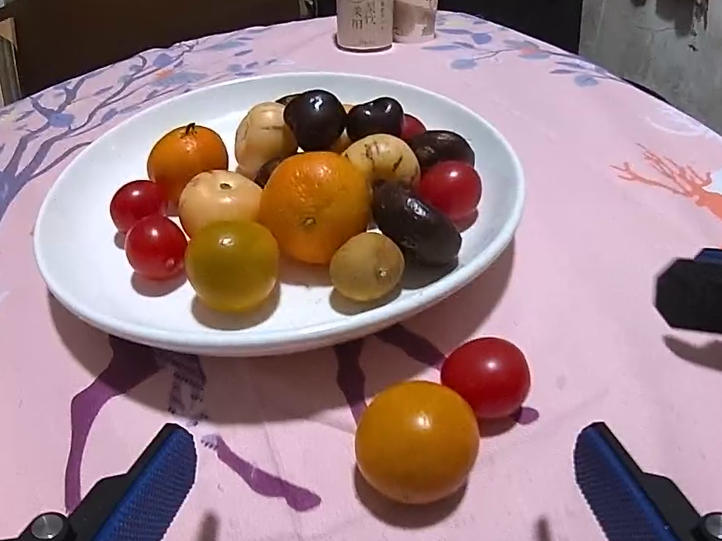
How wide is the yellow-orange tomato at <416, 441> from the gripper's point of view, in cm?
3.5 cm
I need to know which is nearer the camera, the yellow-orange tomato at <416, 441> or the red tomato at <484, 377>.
the yellow-orange tomato
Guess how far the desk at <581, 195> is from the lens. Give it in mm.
269 mm
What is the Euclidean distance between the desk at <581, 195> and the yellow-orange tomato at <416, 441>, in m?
0.214 m
